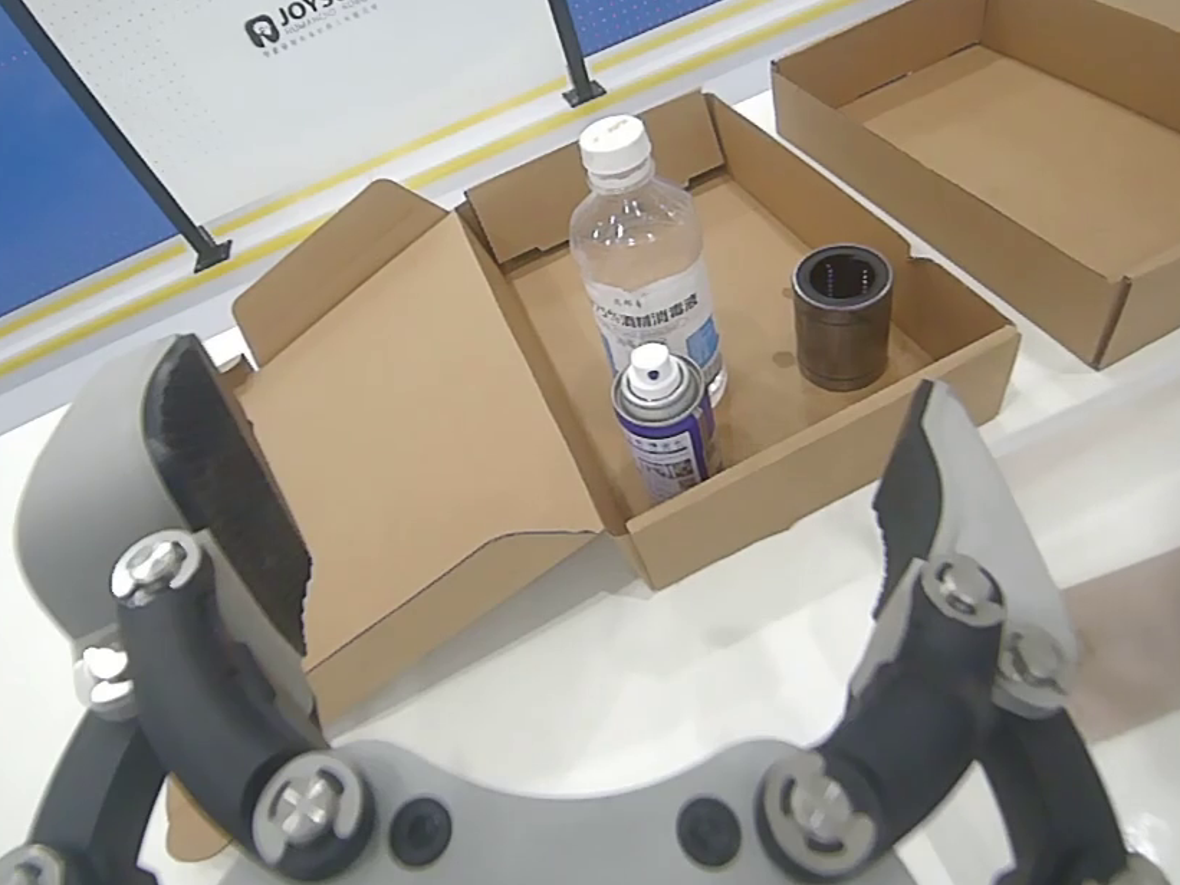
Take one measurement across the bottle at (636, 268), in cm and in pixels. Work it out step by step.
True size ≈ 5.9 cm
Edge pixels: (585, 284), (704, 248)
Size in pixels = √((704 - 585)² + (284 - 248)²) = 124 px
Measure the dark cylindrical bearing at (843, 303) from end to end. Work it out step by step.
True size ≈ 8.1 cm
Edge pixels: (843, 244), (843, 390)
Size in pixels = 390 - 244 = 146 px
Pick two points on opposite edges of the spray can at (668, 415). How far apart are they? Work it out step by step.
True size ≈ 4.1 cm
Edge pixels: (625, 433), (709, 400)
Size in pixels = √((709 - 625)² + (433 - 400)²) = 90 px
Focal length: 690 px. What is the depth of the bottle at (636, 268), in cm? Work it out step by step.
Depth = focal length · true size / size in pixels = 690 · 5.9 / 124 = 32.8 cm
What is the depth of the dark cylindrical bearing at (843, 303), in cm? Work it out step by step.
Depth = focal length · true size / size in pixels = 690 · 8.1 / 146 = 38.3 cm
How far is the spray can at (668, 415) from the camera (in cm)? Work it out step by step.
Depth = focal length · true size / size in pixels = 690 · 4.1 / 90 = 31.4 cm
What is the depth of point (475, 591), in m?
0.30
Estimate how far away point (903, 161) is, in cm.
43.0
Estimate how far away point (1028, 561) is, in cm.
8.6
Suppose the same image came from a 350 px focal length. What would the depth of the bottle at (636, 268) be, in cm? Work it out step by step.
Depth = focal length · true size / size in pixels = 350 · 5.9 / 124 = 16.7 cm
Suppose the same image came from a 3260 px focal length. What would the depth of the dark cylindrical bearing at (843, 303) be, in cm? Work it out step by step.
Depth = focal length · true size / size in pixels = 3260 · 8.1 / 146 = 180.9 cm
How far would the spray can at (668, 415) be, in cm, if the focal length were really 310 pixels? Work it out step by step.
Depth = focal length · true size / size in pixels = 310 · 4.1 / 90 = 14.1 cm
